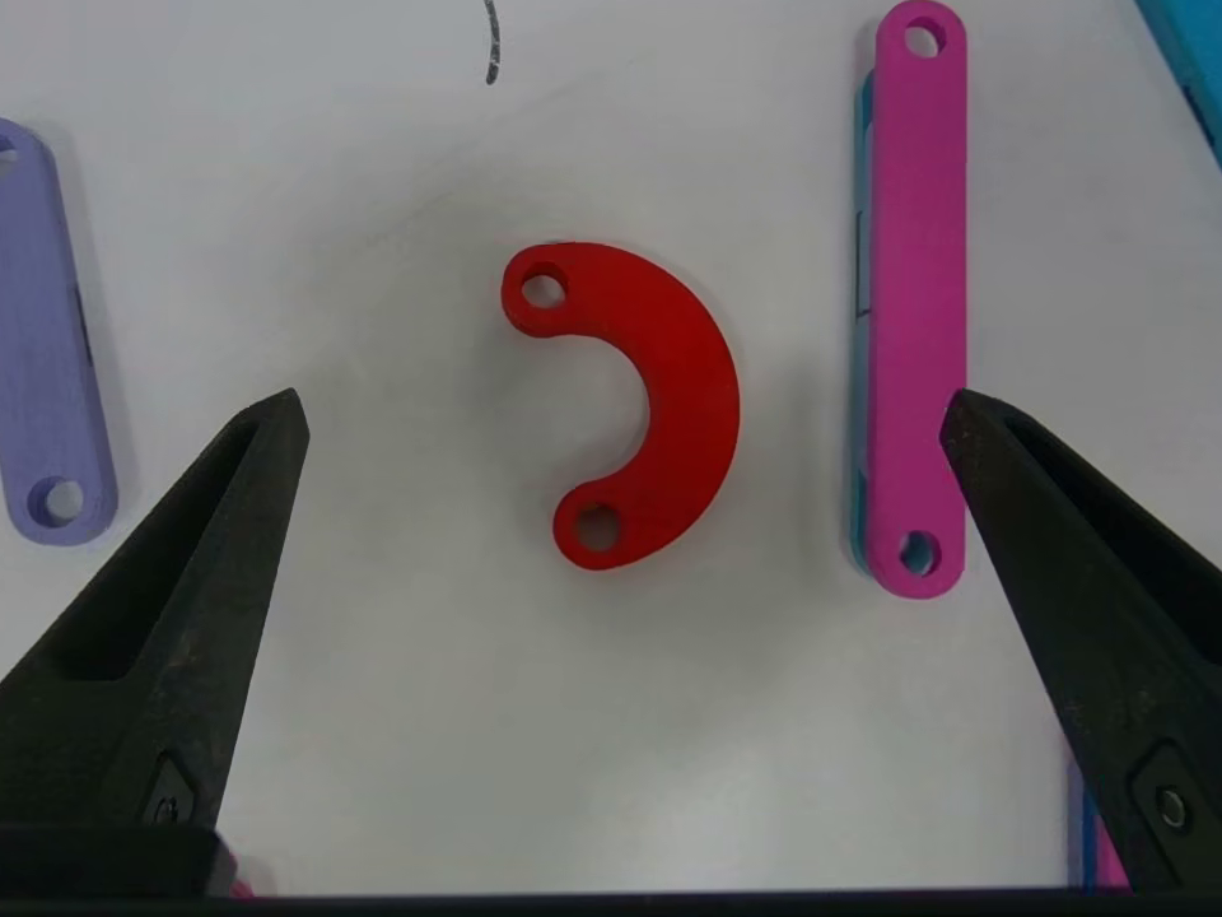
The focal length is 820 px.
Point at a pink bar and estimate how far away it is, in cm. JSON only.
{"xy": [918, 306], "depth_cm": 17.7}
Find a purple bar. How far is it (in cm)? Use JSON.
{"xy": [32, 333], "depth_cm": 16.1}
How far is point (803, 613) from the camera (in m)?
0.175
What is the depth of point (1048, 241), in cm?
19.1
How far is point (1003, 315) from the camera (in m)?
0.188
